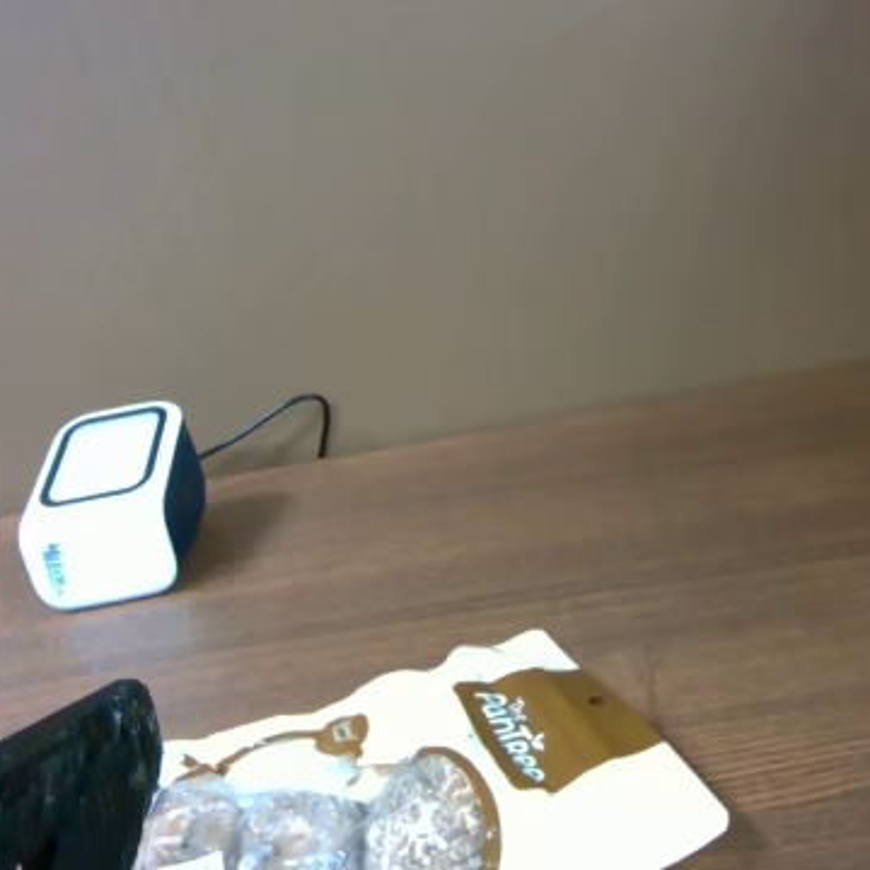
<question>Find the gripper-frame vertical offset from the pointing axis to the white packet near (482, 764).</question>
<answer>down: 16.2 cm</answer>
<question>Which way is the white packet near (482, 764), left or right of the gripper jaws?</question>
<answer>left</answer>
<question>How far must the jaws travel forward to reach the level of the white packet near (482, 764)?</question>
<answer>roughly 14.2 cm</answer>
